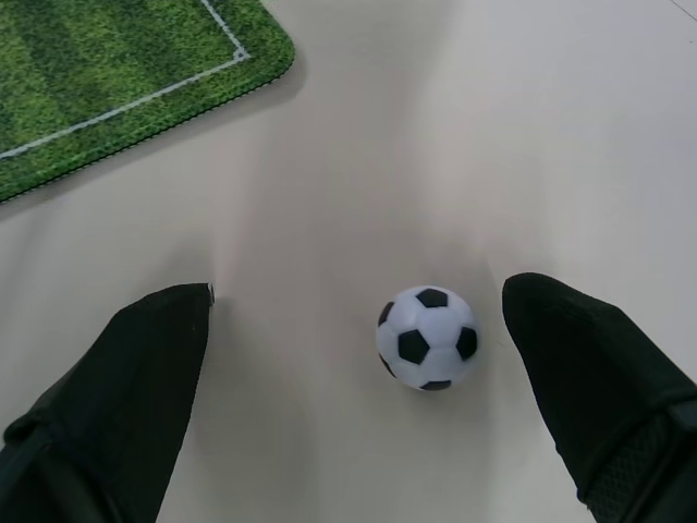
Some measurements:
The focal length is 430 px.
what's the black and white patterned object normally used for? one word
Playing
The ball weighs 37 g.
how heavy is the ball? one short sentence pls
The ball weighs 37 g.
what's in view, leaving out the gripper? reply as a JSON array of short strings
["small black and white soccer ball", "green mat with grass print and white lines", "white surface"]
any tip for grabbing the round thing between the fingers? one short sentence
Center the fingers on both sides of it and close slowly so it doesn't roll away.
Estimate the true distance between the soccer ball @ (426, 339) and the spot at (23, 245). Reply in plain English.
The real-world distance between the soccer ball @ (426, 339) and the spot at (23, 245) is approximately 98 millimeters.
